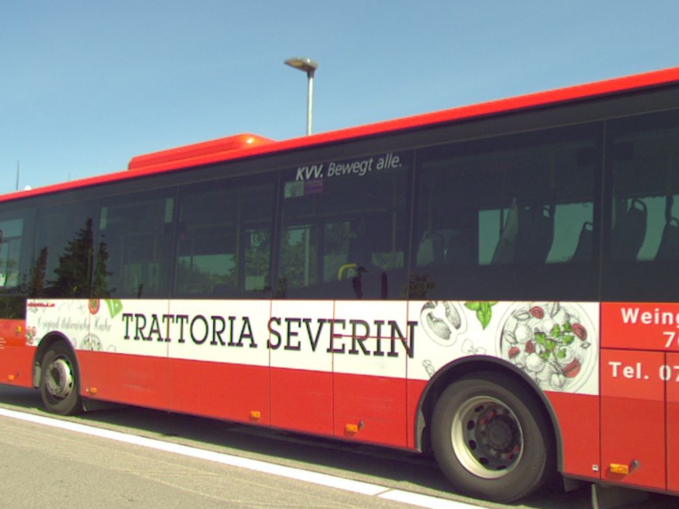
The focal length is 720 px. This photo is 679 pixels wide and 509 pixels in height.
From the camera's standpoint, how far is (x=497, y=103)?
5.52m

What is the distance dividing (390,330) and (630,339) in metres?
1.86

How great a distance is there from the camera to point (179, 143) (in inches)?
318

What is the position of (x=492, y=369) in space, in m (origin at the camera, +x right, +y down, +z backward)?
(1.19, 0.87, -5.65)

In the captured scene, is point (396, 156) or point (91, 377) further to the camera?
point (91, 377)

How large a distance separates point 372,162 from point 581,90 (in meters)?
1.83

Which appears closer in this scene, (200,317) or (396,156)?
(396,156)

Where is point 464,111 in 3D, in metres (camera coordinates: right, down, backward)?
(0.97, -1.08, -5.67)

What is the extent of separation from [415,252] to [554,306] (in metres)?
1.25

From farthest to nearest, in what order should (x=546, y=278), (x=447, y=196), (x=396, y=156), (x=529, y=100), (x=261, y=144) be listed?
(x=447, y=196) > (x=261, y=144) > (x=396, y=156) > (x=529, y=100) > (x=546, y=278)

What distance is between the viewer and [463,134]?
18.5 ft

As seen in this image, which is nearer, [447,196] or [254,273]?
[254,273]

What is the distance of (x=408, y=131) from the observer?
19.3ft

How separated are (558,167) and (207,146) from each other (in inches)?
145

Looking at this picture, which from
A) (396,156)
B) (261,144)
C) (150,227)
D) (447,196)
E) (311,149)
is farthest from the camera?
(150,227)

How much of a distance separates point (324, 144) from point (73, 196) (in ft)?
14.1

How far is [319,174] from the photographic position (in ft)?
21.3

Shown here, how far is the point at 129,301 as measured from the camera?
810 cm

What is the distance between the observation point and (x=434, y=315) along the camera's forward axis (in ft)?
18.3

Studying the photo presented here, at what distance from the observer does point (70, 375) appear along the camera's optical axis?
29.2 feet

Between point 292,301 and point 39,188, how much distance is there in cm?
508

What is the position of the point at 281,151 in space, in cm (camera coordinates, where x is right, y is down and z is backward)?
(-56, -95, -687)

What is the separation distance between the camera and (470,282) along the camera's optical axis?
17.8 feet
